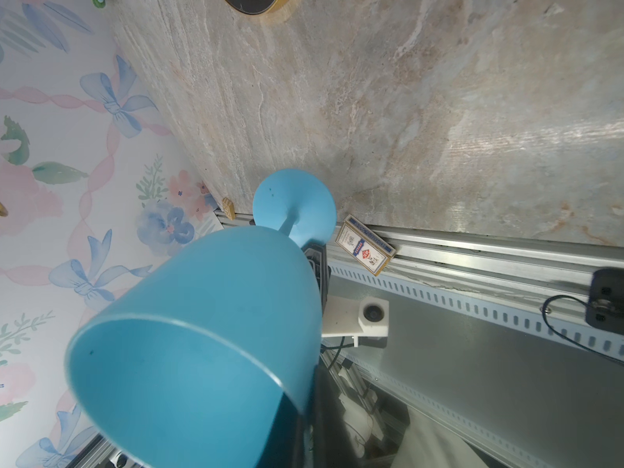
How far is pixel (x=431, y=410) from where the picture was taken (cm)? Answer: Close to 65.2 centimeters.
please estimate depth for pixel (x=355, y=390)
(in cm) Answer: Pixel (x=355, y=390) sits about 89.3 centimeters away.
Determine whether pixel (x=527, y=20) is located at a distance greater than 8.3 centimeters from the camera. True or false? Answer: true
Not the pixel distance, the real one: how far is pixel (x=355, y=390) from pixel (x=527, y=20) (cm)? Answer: Best guess: 95.5 centimeters.
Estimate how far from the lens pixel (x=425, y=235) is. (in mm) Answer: That's 351 millimeters.
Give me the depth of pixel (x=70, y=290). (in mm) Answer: I'd say 595 millimeters.
